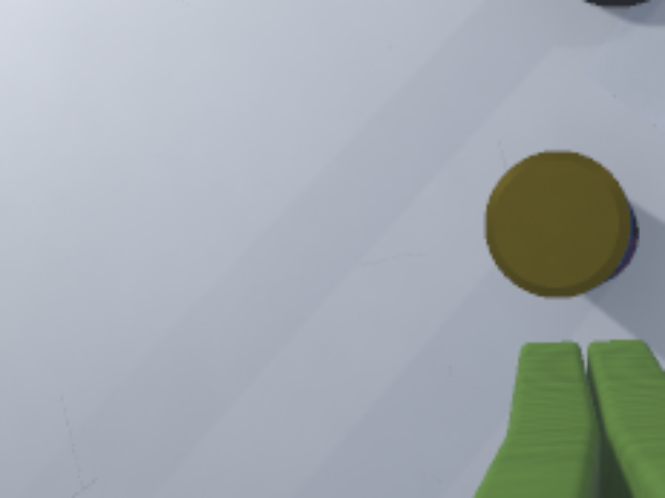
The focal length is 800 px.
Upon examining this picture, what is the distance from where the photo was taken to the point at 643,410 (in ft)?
0.301

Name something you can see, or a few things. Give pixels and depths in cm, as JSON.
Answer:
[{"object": "can", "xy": [559, 225], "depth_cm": 27.1}]

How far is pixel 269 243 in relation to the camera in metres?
0.465

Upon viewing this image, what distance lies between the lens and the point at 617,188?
26.6 cm

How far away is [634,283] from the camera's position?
0.385m

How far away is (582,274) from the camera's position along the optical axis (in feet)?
0.878
